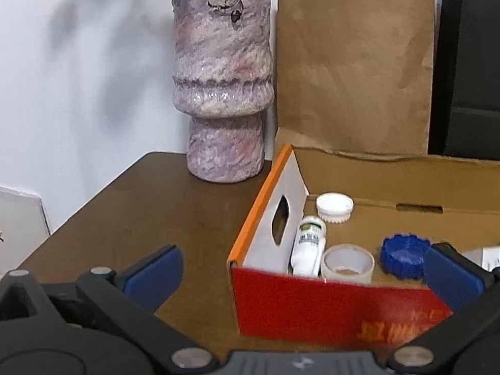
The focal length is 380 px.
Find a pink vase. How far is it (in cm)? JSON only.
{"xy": [223, 88], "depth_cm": 44.1}
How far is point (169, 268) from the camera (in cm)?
12.1
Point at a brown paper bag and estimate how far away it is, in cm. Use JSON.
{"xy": [353, 68], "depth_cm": 47.0}
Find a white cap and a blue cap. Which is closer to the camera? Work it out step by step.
White cap: at (335, 207), depth ≈ 41.9 cm
Blue cap: at (404, 254), depth ≈ 33.3 cm
Compare the depths: 33.3 < 41.9
Answer: blue cap
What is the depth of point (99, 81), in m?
0.597
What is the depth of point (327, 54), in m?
0.477
